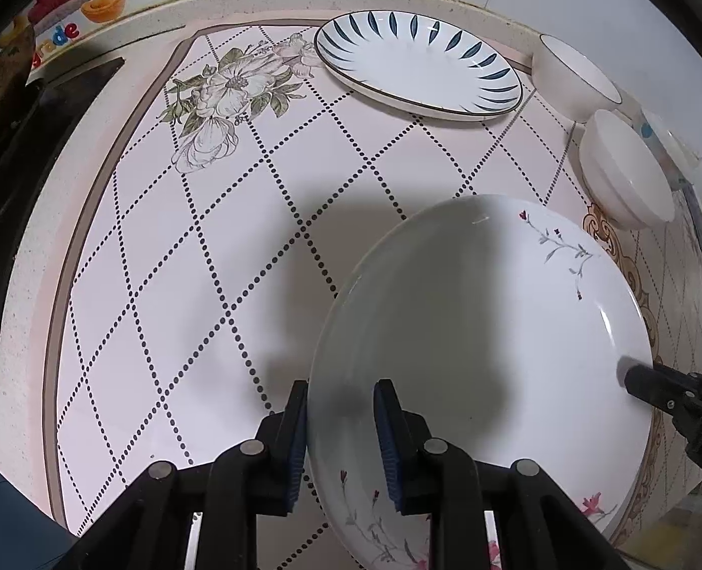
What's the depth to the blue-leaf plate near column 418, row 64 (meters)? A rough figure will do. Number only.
0.23
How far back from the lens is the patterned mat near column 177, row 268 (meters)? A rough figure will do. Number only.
0.17
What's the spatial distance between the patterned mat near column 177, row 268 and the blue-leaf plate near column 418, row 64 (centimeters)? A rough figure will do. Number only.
27
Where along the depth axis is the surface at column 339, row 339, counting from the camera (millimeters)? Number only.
119
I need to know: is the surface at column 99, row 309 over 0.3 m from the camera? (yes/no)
No
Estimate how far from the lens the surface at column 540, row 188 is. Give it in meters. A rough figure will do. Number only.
0.21
